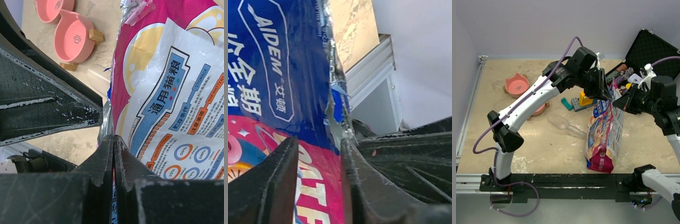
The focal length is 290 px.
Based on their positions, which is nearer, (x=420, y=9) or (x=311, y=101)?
(x=311, y=101)

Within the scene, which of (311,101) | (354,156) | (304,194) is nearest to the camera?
(354,156)

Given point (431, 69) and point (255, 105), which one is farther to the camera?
point (431, 69)

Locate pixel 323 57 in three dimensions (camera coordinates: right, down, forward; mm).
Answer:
(-8, -26, 135)

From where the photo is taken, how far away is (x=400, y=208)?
0.228 feet

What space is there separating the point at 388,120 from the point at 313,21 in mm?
677

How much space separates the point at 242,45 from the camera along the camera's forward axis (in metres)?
0.162

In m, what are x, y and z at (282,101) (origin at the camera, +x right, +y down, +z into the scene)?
(-0.034, -0.006, 0.172)

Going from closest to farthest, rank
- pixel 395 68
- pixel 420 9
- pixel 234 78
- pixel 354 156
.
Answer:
pixel 354 156 < pixel 234 78 < pixel 420 9 < pixel 395 68

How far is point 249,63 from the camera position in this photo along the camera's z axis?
170mm

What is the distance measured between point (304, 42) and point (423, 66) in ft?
1.920

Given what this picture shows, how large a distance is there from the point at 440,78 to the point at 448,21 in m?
0.147

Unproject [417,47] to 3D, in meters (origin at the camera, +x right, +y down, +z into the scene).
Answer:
(0.175, -0.147, 0.657)

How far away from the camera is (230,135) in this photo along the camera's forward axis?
0.222 metres

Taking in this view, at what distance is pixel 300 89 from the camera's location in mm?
154

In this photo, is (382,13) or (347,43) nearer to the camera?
(347,43)

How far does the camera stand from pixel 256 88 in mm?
180

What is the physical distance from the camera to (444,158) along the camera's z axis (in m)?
0.153

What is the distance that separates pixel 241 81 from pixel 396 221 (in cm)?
16.2

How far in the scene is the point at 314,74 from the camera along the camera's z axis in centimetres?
14.2

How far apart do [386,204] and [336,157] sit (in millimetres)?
89

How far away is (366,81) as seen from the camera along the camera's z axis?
66.9 cm

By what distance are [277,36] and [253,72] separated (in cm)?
3.5
